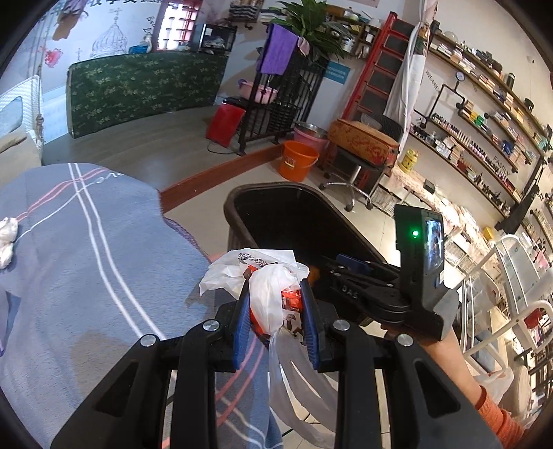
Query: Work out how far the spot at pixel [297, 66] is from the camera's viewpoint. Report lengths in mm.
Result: 1482
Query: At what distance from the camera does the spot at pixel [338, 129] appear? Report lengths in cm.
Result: 138.6
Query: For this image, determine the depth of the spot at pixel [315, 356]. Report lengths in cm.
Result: 6.5
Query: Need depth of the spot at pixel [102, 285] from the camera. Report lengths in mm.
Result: 133
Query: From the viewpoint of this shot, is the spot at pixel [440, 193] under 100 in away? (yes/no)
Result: yes
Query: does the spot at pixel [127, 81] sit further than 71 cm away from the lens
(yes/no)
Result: yes
